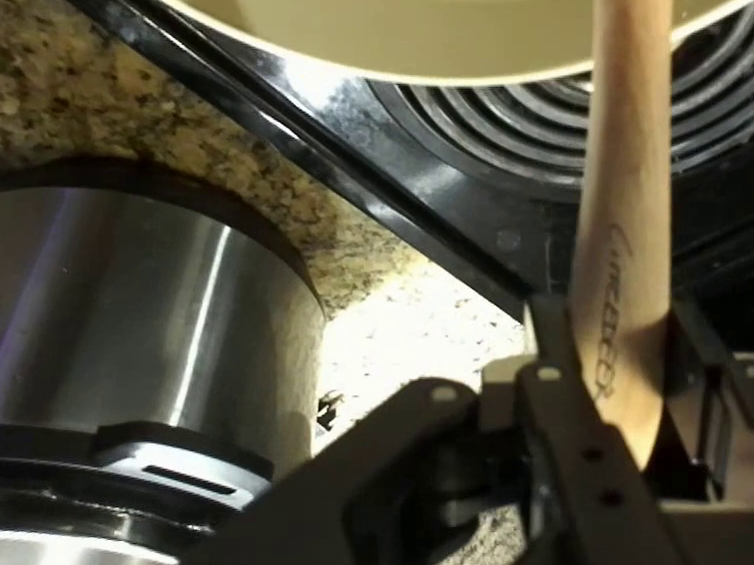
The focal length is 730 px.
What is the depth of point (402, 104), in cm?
32.6
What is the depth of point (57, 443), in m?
0.292
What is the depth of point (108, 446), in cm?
29.1
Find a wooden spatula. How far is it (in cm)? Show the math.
Position in the image: (620, 276)
Edges: (583, 187), (670, 191)
Size in pixels = sqrt((670 - 583)^2 + (191 - 187)^2) = 87 px
Physical size ≈ 1.9 cm
Distance from the camera = focal length * physical size / size in pixels = 730 * 1.9 / 87 = 15.9 cm
